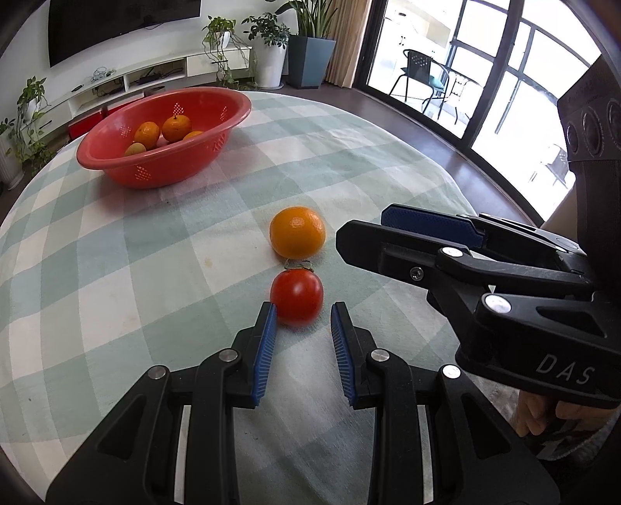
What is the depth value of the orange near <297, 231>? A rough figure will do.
roughly 15 cm

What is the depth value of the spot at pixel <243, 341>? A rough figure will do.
roughly 9 cm

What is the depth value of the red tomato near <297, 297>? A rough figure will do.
roughly 13 cm

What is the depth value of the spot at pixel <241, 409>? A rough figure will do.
roughly 11 cm

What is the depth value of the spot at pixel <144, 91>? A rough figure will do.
roughly 131 cm

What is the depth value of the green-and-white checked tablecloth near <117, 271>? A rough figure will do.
roughly 14 cm

